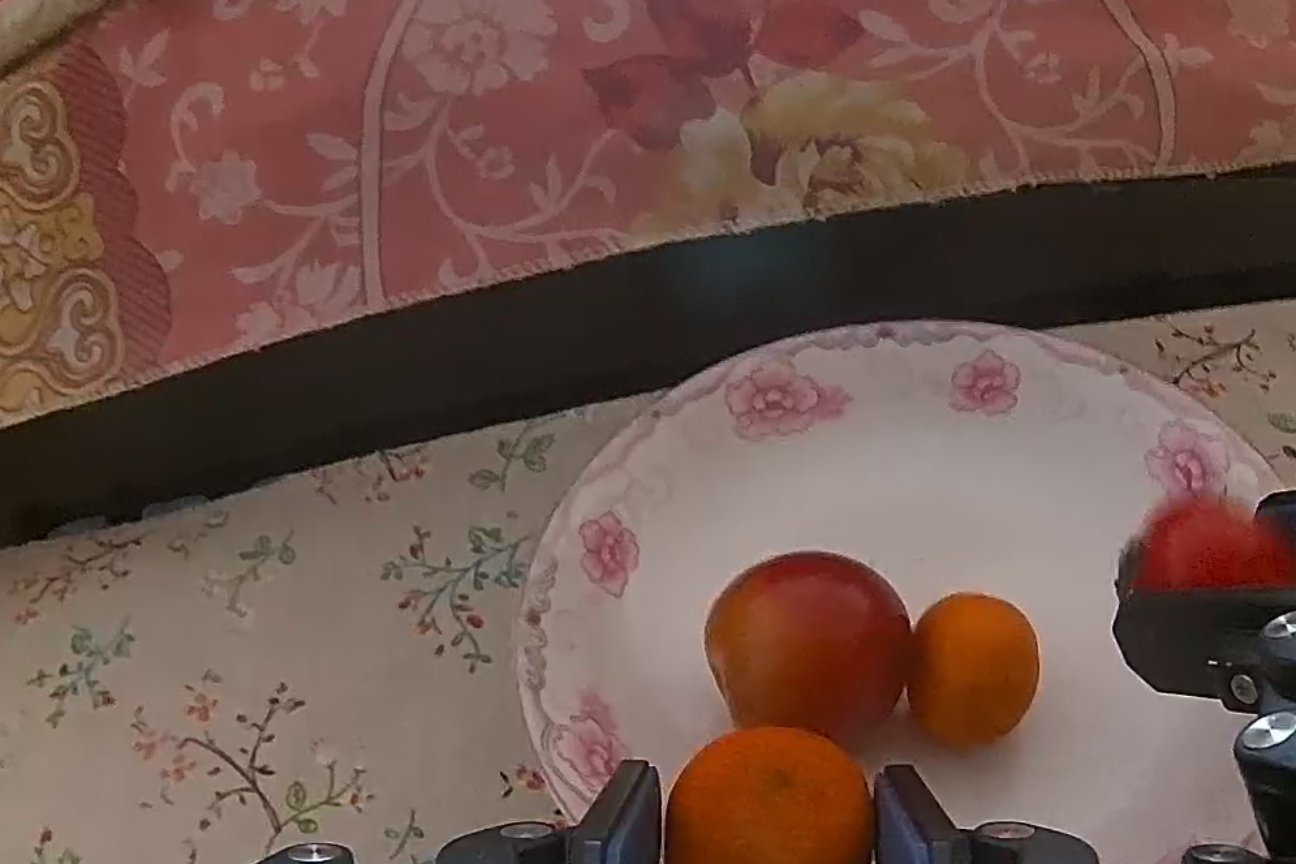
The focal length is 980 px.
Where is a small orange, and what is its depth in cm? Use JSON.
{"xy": [972, 665], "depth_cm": 19.2}
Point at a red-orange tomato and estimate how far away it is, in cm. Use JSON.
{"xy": [806, 647], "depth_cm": 18.9}
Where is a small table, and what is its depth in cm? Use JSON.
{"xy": [164, 671], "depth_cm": 24.5}
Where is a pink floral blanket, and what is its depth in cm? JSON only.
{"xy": [644, 72], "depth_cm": 24.6}
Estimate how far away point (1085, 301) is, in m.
0.30
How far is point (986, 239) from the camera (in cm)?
28.5
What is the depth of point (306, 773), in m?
0.22
